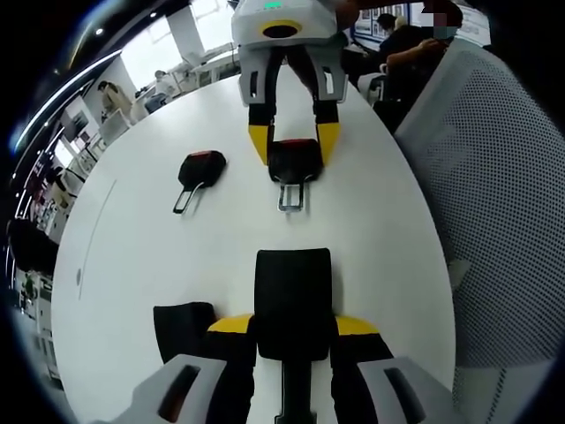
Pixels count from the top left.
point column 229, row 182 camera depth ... 0.207 metres
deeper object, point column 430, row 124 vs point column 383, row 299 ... Point column 430, row 124
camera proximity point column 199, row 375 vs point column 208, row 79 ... Point column 199, row 375
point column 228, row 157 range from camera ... 0.230 metres
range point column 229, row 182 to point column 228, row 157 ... 0.048 metres
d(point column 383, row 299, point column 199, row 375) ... 0.135 metres
